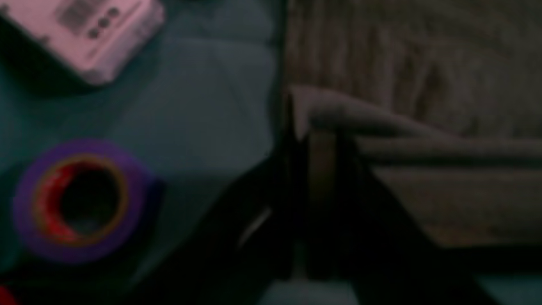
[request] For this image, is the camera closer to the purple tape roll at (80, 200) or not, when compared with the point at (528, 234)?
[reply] no
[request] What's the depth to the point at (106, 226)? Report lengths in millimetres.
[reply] ~147mm
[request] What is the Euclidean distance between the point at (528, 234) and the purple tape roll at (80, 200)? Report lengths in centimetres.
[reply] ~20cm
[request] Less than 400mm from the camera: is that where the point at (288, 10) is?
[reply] yes
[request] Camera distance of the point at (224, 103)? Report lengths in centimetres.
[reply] ~17cm
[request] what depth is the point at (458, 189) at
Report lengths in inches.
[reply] ~6in
